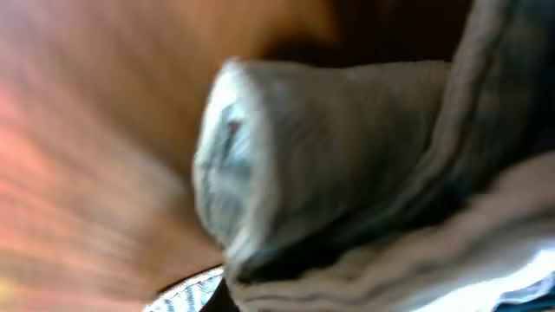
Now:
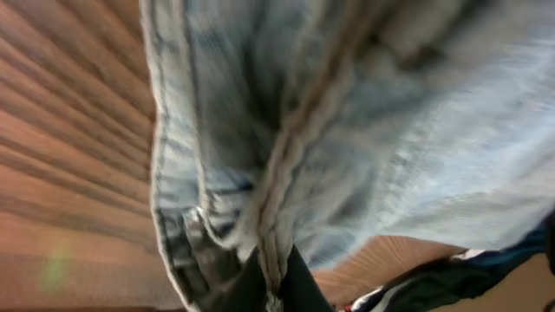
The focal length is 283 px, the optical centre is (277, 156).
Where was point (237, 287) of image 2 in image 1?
on the gripper
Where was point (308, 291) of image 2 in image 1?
on the gripper
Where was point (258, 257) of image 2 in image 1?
on the gripper
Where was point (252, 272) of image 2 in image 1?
on the gripper
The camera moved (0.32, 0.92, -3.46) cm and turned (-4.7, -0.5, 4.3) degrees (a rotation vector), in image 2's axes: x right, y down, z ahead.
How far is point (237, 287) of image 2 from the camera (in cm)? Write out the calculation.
In image 1: it moves with the camera, so can't triangulate
Depth ≈ 6.4 cm
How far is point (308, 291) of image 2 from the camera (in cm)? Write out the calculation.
In image 1: it moves with the camera, so can't triangulate
Depth ≈ 6.2 cm
